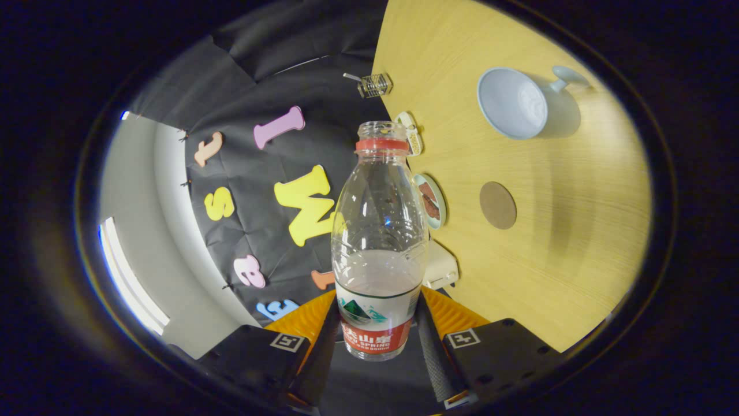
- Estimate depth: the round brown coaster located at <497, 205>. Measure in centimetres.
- I'd estimate 32 cm.
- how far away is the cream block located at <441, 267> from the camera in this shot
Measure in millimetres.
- Its depth is about 535 mm.
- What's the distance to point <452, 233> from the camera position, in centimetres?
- About 60 cm from the camera.
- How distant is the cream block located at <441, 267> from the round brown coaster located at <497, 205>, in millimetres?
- Roughly 297 mm in a straight line.
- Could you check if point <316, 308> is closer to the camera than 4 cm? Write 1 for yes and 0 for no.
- 0
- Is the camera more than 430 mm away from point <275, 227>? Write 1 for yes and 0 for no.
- 1
